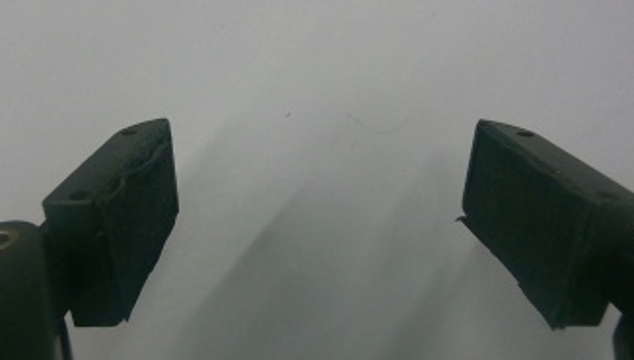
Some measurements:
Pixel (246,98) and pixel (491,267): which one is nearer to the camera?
Pixel (491,267), I think.

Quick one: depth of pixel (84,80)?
Estimated at 6.1in.

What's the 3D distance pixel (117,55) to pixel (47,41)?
Around 1.4in, point to point.

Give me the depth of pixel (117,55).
Maybe 6.3in.

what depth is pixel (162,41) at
About 6.3in from the camera.

